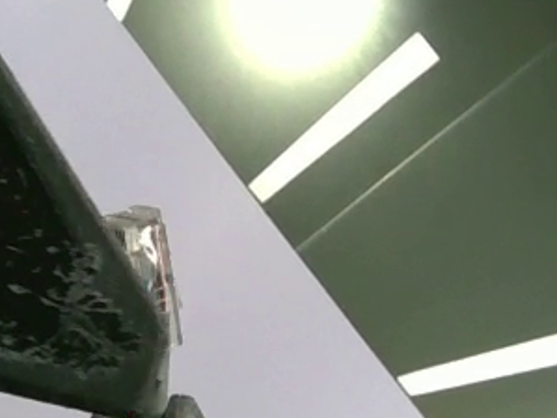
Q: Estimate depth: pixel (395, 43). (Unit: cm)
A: ~147.5 cm
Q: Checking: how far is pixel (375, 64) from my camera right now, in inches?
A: ~57.2 in
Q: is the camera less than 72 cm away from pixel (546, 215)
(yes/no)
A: No
